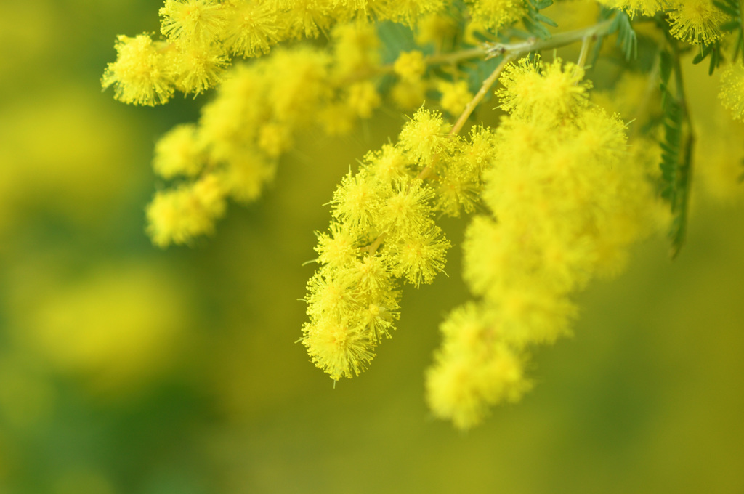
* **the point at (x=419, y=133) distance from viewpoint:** 2.8 inches.
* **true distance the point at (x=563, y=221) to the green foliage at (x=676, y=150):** 1.3 inches.
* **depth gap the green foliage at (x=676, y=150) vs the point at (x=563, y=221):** 0.9 inches.
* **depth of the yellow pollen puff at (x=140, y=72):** 2.9 inches.
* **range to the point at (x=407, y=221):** 2.8 inches.
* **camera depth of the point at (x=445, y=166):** 3.0 inches.
